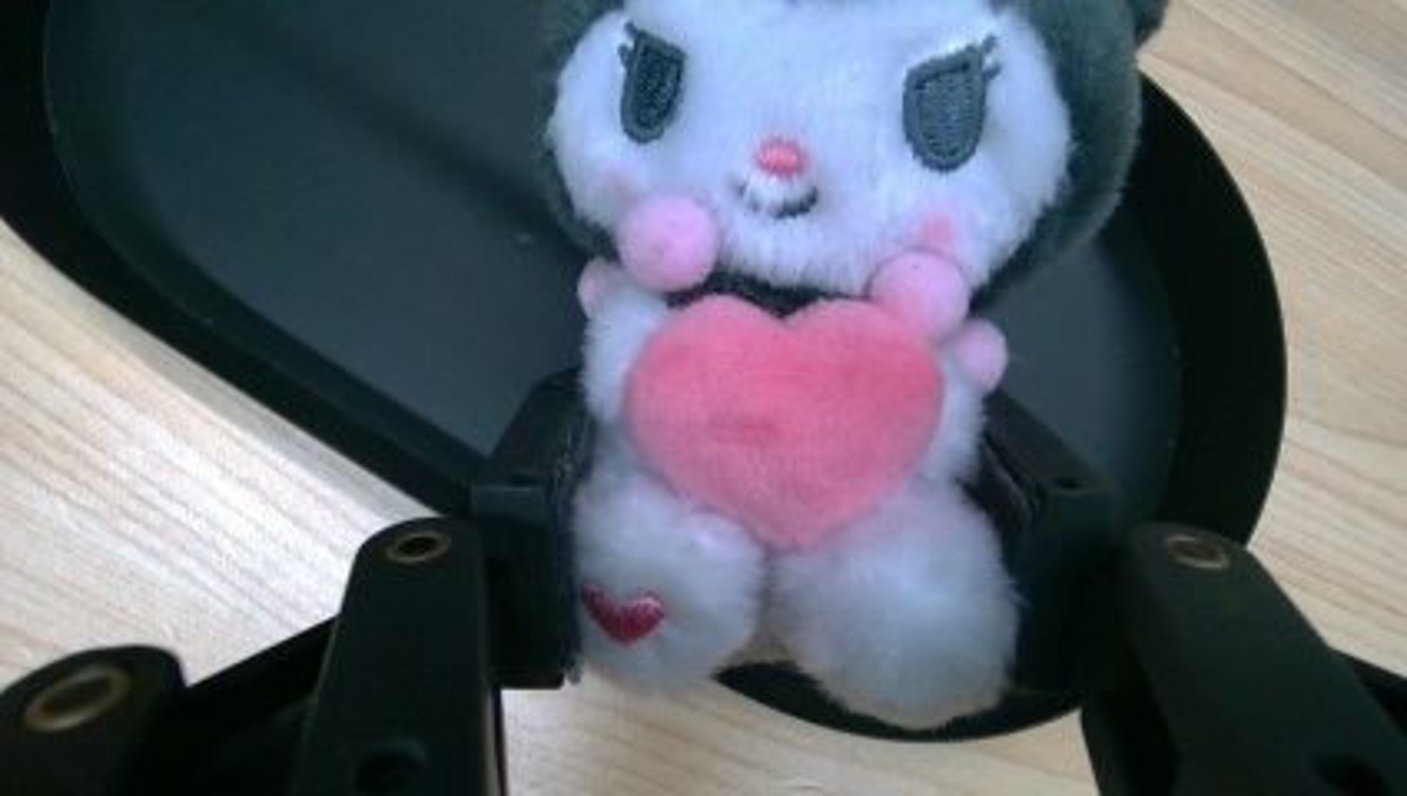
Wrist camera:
### need width of the pink felt heart
a: 56 mm
b: 12 mm
c: 26 mm
d: 6 mm
c: 26 mm

### From the black oval metal tray at x=250, y=200, how far is the pink felt heart at x=798, y=349?
a: 263 mm
b: 98 mm
c: 160 mm
d: 60 mm
c: 160 mm

